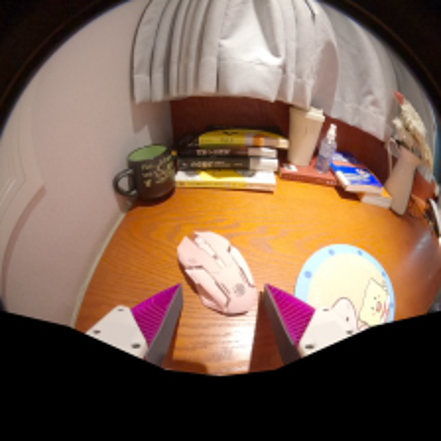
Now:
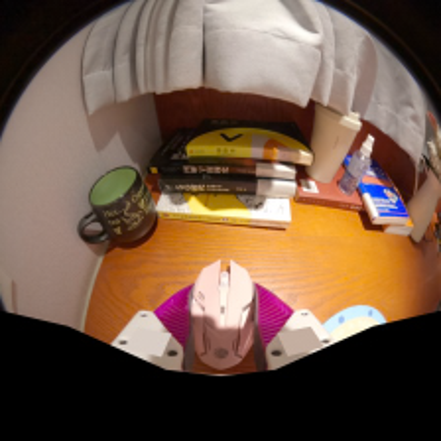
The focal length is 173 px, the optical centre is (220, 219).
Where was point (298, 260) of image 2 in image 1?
[284, 210]
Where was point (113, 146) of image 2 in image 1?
[143, 133]
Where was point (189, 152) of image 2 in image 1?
[201, 141]
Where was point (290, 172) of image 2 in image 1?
[272, 152]
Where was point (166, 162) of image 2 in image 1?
[183, 148]
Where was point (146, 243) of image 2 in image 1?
[165, 202]
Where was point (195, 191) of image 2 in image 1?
[205, 168]
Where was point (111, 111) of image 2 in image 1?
[144, 107]
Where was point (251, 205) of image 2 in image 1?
[245, 175]
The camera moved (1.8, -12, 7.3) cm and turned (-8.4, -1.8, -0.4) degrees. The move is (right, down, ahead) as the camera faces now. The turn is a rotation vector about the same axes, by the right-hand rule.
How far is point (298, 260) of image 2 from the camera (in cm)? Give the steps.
Match in image 1: (284, 210)
Lens distortion: too large to triangulate
Depth ~ 22.7 cm
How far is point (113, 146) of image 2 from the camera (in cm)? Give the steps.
Match in image 1: (143, 133)
Lens distortion: too large to triangulate
Depth ~ 22.9 cm
